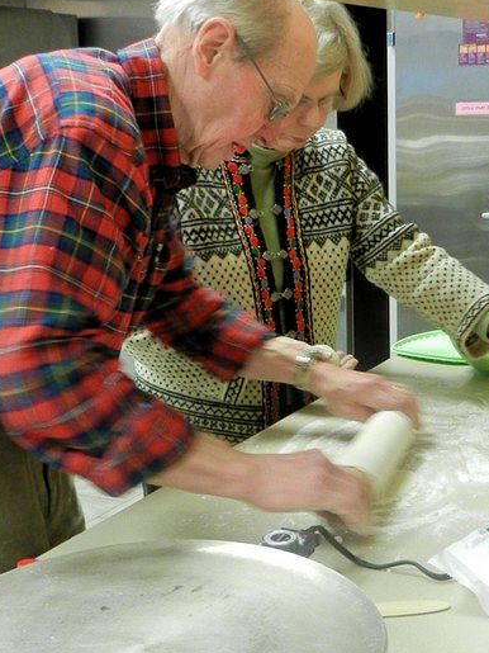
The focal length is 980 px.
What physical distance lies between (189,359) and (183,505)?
0.37m

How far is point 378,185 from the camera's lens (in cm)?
201

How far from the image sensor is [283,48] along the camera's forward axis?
3.99 feet

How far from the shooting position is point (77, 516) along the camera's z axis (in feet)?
5.31

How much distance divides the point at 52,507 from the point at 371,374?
0.60 metres

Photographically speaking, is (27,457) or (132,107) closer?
(132,107)

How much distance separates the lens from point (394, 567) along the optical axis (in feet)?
3.74

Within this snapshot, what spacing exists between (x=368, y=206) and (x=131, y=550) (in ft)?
3.67

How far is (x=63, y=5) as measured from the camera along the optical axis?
3493mm

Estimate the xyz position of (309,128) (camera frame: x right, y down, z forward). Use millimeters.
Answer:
(116, -352, 1737)

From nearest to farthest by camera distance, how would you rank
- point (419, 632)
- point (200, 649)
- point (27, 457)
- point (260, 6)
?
1. point (200, 649)
2. point (419, 632)
3. point (260, 6)
4. point (27, 457)

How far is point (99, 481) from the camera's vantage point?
1.05m

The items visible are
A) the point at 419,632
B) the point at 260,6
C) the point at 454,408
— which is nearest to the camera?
the point at 419,632

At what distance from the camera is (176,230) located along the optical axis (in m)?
1.56

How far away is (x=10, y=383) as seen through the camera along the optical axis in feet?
3.35

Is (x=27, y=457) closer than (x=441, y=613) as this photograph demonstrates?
No

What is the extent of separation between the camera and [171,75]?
1222 millimetres

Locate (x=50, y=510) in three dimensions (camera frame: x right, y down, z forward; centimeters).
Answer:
(-29, 28, 152)

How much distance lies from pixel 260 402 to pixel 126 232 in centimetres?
81

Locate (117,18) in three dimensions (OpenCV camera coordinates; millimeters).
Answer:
(-435, -1056, 3389)

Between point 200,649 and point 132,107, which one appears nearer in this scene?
point 200,649

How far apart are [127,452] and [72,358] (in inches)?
4.5

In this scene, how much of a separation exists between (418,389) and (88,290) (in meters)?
0.98
